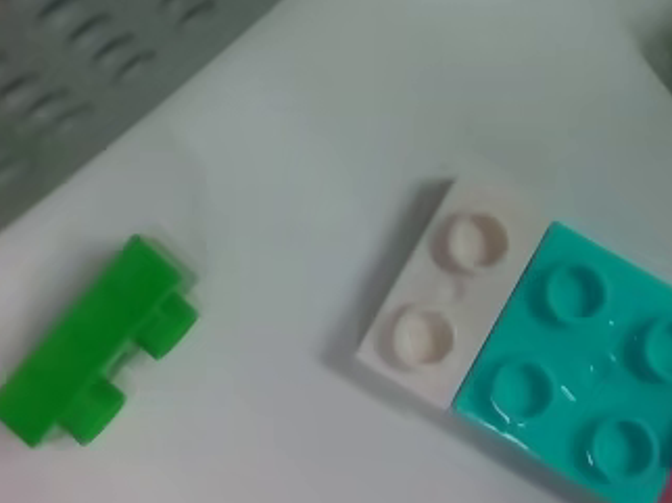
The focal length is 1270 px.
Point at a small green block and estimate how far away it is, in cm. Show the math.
Location: (90, 341)
Edge pixels: (24, 440), (176, 262)
Size in the image = sqrt((176 - 24)^2 + (440 - 262)^2) = 234 px
Real size ≈ 3.2 cm
Distance from the camera = focal length * real size / size in the image = 1270 * 3.2 / 234 = 17.4 cm
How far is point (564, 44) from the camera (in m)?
0.196
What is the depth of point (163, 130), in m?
0.196
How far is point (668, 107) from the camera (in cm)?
19.4
